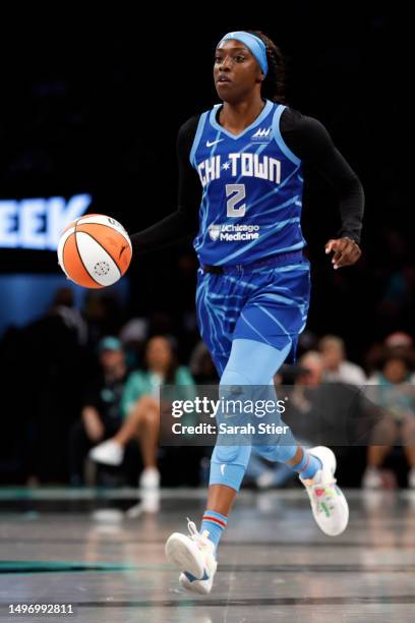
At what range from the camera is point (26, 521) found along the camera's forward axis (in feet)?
49.3

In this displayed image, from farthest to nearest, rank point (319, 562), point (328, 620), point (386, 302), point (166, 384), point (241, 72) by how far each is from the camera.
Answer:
1. point (386, 302)
2. point (166, 384)
3. point (319, 562)
4. point (241, 72)
5. point (328, 620)

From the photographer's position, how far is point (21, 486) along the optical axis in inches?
893

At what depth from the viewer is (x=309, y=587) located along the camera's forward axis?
29.9ft

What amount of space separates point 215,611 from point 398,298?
1575 cm

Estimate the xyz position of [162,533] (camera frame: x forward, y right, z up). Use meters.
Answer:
(13.63, -0.25, -1.22)

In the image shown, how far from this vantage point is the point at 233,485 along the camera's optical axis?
28.6 ft

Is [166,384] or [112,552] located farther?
[166,384]

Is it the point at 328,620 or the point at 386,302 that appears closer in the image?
the point at 328,620

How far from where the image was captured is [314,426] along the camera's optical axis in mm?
19281

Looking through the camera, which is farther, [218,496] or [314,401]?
[314,401]

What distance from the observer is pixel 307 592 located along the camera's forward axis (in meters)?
8.84

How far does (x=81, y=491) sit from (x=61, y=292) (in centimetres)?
266

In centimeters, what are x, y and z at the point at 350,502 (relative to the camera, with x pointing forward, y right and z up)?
(1803, 104, -139)

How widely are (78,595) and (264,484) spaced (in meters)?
12.1

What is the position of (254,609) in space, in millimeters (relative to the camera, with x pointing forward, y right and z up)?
(7988, 152, -959)

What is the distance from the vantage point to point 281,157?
8953mm

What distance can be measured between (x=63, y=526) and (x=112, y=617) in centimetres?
688

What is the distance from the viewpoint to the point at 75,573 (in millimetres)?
9781

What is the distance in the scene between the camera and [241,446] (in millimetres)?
8789

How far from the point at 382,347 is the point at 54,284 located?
7.58 m

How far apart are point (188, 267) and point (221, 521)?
1571 cm

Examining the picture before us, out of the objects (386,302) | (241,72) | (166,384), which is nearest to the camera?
(241,72)
